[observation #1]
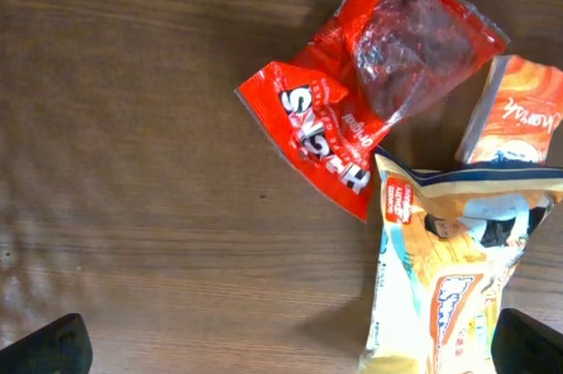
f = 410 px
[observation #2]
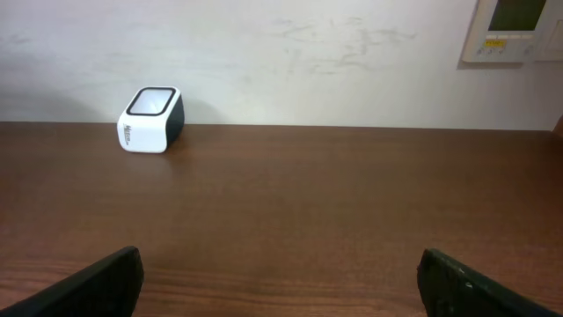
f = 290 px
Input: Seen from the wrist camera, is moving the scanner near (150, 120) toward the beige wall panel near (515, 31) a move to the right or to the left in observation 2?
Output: Right.
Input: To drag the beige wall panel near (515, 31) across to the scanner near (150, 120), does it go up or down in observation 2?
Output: Down.
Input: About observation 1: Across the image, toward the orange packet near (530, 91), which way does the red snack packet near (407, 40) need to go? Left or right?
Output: Right.
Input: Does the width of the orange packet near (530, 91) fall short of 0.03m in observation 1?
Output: No.
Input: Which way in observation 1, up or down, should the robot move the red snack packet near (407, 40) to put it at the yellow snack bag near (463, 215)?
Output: Down.
